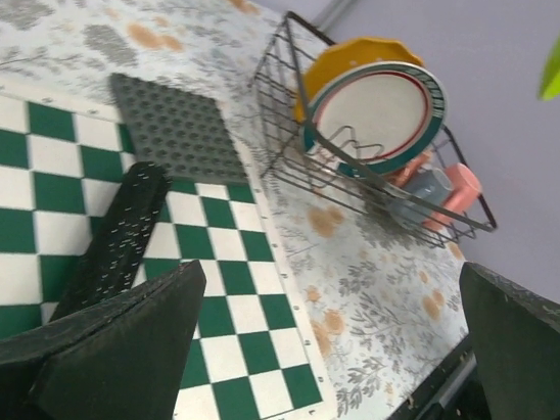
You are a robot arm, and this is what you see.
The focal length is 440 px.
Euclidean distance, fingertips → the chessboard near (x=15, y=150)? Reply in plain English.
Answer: The chessboard is 12.5 inches away.
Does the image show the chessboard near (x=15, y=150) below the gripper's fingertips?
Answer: No.
